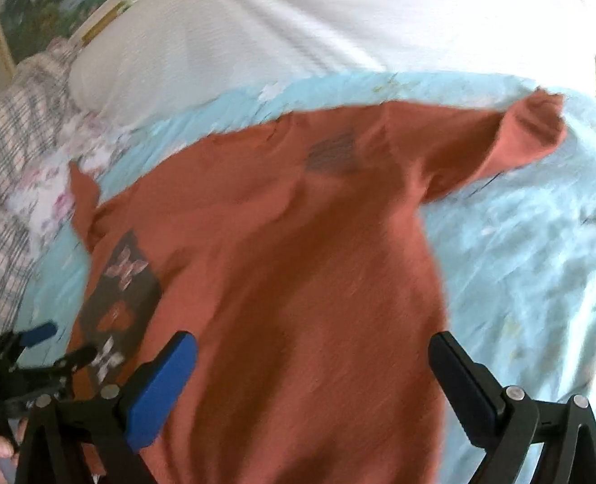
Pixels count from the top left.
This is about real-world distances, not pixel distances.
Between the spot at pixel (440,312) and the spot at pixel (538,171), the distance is 244 mm.
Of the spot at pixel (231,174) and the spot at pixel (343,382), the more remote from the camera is the spot at pixel (231,174).
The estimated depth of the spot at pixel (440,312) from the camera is 180 mm.
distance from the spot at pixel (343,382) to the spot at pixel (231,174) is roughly 297 mm
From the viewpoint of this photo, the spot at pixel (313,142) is 362 mm away.
